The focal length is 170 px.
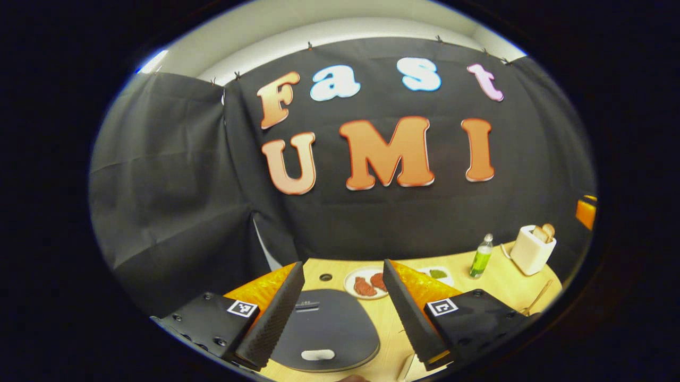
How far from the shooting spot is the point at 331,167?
74.5cm

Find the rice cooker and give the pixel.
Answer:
(324,334)

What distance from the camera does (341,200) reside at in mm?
769

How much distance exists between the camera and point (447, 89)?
497mm

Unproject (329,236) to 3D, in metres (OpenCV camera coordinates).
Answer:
(-0.052, 0.260, 0.842)

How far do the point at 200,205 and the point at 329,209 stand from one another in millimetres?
663

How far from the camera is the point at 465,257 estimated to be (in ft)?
1.942

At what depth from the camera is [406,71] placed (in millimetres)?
532

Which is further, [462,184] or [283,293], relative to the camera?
[462,184]

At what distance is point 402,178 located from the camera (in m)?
0.648

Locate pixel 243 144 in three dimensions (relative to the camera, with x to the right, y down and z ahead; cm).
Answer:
(-58.8, -33.7, 88.8)

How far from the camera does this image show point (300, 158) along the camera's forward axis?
788 mm

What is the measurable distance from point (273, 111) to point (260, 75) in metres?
0.392

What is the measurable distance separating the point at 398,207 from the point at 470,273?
47.4cm

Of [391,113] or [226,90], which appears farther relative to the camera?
[226,90]

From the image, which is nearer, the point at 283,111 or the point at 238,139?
the point at 283,111

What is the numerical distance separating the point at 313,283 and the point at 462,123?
3.187ft

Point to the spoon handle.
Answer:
[536, 300]

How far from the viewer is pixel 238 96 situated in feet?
2.759
